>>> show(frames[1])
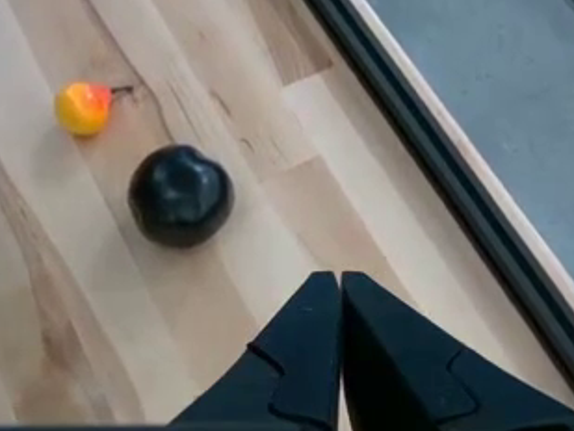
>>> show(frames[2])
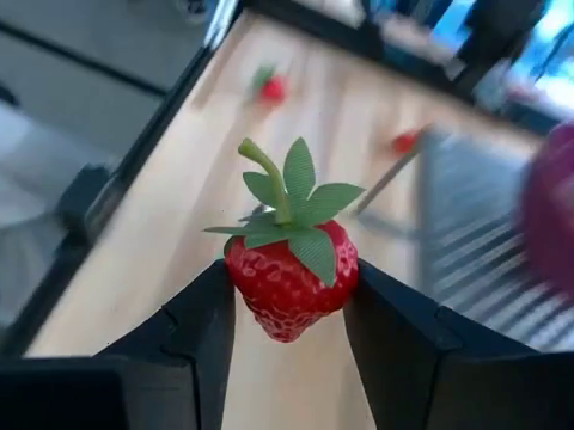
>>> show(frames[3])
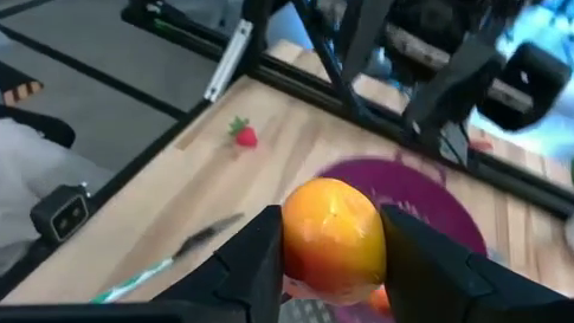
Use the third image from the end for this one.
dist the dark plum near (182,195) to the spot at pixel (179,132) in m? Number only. 0.075
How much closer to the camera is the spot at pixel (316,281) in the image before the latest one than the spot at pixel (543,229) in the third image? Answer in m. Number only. 0.544
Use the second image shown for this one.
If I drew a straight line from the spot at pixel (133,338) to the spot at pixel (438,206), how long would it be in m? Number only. 0.261
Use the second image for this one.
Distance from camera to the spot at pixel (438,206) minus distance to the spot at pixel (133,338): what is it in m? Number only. 0.223
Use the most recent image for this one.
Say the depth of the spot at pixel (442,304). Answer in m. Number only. 0.066
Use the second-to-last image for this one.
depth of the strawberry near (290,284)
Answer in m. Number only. 0.090
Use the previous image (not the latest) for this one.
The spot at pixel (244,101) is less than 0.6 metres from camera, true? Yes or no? Yes
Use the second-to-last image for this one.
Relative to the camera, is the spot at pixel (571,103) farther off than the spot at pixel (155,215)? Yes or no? Yes
